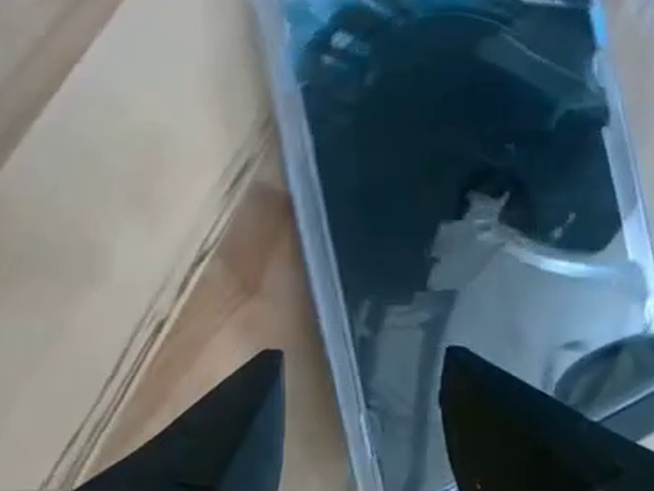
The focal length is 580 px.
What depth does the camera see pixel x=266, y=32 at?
roughly 0.136 metres

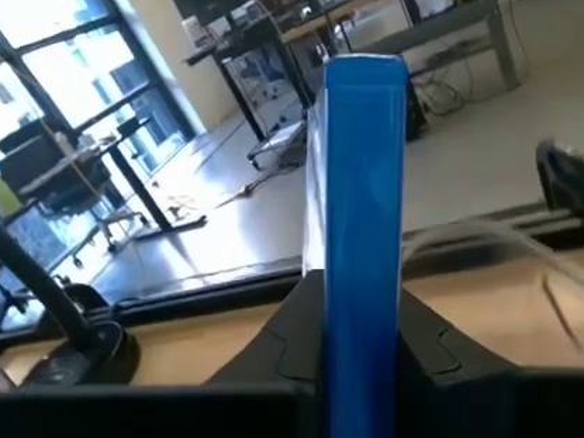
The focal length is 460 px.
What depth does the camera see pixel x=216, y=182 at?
roughly 3.698 metres

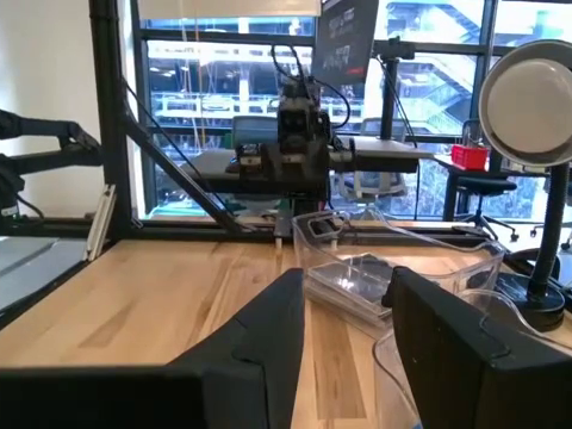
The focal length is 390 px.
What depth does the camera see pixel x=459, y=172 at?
roughly 2.409 metres

